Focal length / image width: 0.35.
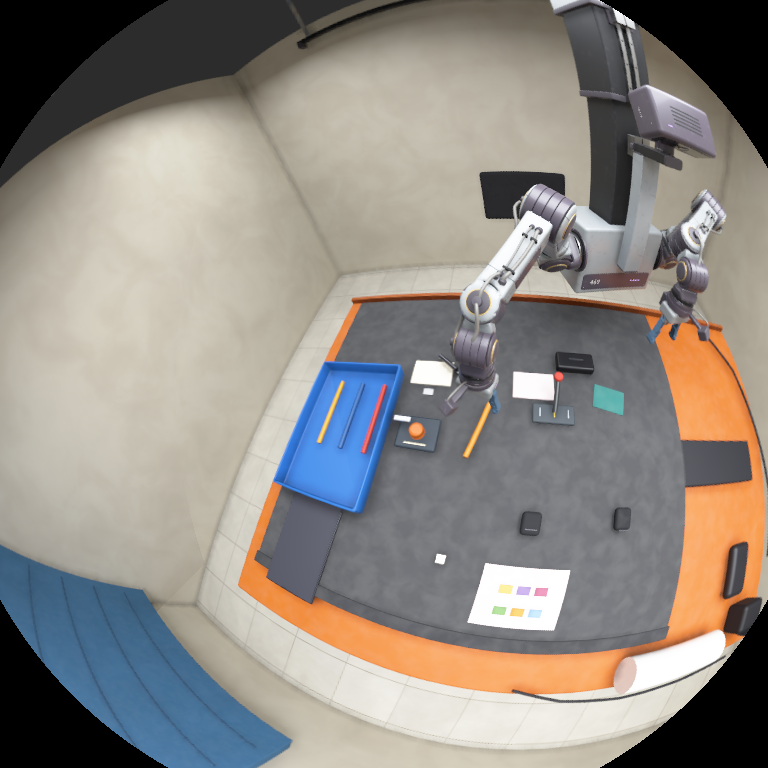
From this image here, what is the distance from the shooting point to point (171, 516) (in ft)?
3.989

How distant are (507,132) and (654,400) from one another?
1.930m

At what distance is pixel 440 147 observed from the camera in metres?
1.402

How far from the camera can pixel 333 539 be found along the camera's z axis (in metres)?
0.635

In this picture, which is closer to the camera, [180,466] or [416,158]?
[180,466]

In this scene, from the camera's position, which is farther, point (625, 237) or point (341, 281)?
point (341, 281)

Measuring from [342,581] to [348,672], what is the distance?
1093mm

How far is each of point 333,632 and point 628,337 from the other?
133.3 centimetres

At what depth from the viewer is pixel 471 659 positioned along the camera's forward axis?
0.369 meters

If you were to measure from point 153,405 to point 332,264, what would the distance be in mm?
2269

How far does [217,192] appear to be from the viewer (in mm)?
1291

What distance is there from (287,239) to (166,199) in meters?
1.191

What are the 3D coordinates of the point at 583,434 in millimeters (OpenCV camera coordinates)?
(544, 138, 573)

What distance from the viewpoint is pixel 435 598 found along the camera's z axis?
481 millimetres

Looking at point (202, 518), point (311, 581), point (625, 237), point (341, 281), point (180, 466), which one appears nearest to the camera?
point (625, 237)

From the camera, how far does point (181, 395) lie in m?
1.352

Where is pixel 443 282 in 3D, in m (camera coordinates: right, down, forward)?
(0.539, -0.919, 2.246)

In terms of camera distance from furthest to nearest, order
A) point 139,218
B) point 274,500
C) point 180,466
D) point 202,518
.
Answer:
1. point 202,518
2. point 180,466
3. point 139,218
4. point 274,500

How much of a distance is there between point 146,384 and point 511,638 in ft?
6.369

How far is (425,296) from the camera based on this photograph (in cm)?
107.7

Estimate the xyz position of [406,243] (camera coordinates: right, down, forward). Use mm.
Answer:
(216, -1348, 2298)

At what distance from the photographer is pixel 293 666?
87.4 centimetres

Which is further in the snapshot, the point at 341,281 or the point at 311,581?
the point at 341,281
